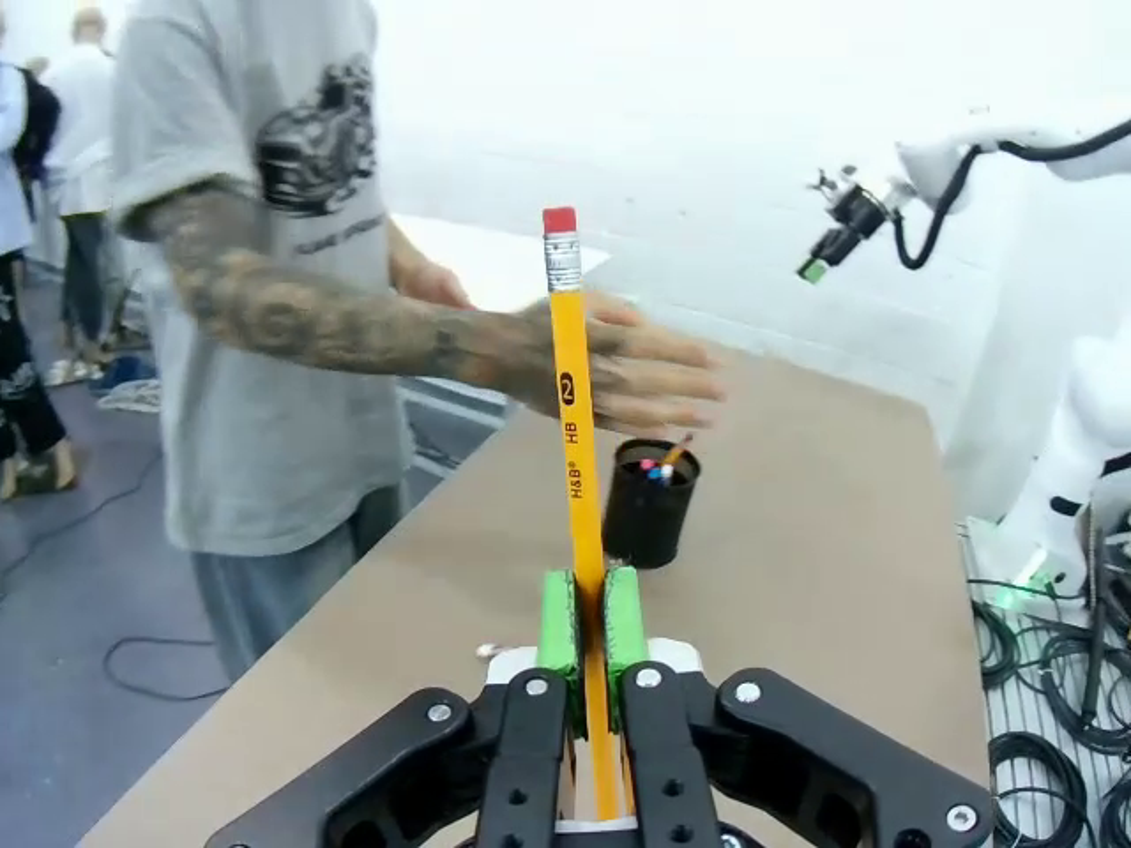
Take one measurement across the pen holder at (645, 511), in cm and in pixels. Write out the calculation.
Real size ≈ 7.3 cm
Opposite edges: (608, 496), (686, 510)
Apparent size = √((686 - 608)² + (510 - 496)²) = 79 px
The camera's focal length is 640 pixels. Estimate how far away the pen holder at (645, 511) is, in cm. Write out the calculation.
Distance = focal length · real size / apparent size = 640 · 7.3 / 79 = 59.1 cm
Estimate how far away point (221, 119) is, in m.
0.456
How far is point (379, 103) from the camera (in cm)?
214.6
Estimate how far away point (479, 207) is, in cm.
220.5
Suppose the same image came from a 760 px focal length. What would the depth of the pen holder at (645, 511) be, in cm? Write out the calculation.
Distance = focal length · real size / apparent size = 760 · 7.3 / 79 = 70.2 cm
